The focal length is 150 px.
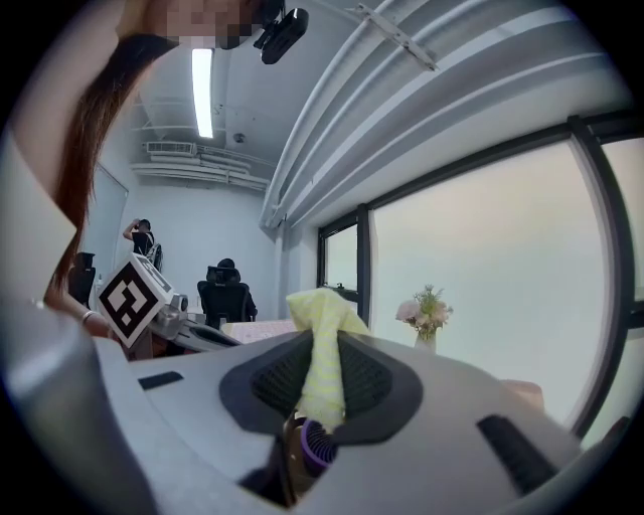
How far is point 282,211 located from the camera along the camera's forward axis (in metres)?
2.134

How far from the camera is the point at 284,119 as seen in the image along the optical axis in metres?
1.698

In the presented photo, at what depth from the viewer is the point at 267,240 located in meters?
2.788

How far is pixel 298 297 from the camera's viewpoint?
12.6cm

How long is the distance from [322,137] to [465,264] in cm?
121.0

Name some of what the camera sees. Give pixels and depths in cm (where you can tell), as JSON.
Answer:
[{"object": "purple fan", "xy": [314, 445]}, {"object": "cloth", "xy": [323, 351], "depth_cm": 9.6}]

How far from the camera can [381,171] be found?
90.1 centimetres

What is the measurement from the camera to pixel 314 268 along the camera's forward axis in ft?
7.206

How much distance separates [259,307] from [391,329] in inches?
89.74

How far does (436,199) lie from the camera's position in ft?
2.844

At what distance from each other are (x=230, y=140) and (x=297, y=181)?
1885mm

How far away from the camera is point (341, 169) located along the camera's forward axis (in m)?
1.246

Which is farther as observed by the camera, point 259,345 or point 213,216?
point 213,216

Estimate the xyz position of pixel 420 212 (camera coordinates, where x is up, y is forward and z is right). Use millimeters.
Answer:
(320, 979, 689)

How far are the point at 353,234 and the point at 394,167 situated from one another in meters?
0.877

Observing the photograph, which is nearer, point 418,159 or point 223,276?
point 418,159

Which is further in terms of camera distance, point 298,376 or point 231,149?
point 231,149

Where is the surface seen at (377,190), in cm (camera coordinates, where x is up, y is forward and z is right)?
(54.6, 115.9, 43.2)
